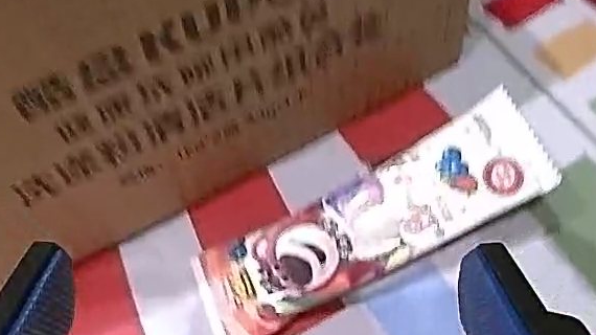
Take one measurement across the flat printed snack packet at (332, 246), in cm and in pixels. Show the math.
Physical span ~ 12.3 cm
Endpoints: (219, 309), (534, 134)
Apparent span = sqrt((534 - 219)**2 + (309 - 134)**2) = 360 px
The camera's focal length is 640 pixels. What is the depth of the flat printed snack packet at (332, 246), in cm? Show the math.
Distance from the camera = focal length * physical span / apparent span = 640 * 12.3 / 360 = 21.9 cm
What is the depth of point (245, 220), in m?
0.235
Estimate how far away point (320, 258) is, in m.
0.205
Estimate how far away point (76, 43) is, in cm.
16.0
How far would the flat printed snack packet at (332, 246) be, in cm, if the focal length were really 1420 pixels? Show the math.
Distance from the camera = focal length * physical span / apparent span = 1420 * 12.3 / 360 = 48.5 cm
